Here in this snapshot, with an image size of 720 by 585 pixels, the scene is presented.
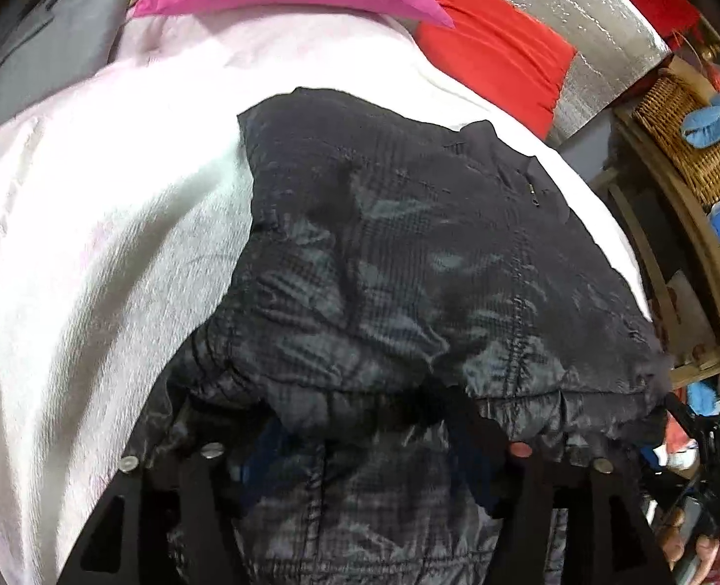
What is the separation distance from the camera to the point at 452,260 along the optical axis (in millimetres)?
138

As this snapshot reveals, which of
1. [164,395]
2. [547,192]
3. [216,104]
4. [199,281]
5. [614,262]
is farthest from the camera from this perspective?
[614,262]

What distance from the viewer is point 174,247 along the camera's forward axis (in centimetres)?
13.7

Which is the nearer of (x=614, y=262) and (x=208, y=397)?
(x=208, y=397)

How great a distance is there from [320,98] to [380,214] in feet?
0.362

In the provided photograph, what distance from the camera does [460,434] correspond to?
8.0cm

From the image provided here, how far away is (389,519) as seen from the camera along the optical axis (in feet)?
0.327

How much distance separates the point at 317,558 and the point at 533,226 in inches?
9.24

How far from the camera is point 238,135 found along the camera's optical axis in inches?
7.43

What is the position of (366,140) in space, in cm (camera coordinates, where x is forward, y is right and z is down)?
(16.2, 0.4, -8.9)

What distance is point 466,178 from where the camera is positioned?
0.184 metres

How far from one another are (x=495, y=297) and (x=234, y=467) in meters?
0.127

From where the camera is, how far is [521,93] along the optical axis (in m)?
0.511

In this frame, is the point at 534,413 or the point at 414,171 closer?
the point at 534,413

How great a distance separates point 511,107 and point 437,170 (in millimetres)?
569

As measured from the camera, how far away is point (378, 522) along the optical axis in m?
0.098

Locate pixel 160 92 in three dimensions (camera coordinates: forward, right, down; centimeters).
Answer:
(18.9, -18.5, -19.2)

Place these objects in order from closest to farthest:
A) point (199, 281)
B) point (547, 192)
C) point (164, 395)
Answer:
point (164, 395) < point (199, 281) < point (547, 192)

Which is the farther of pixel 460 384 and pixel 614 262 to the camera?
pixel 614 262

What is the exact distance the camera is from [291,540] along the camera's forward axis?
3.36 inches

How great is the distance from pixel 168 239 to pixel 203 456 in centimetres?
11.9

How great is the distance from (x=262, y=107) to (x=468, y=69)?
550mm

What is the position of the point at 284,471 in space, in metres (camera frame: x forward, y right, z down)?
(0.100, -0.030, 0.069)
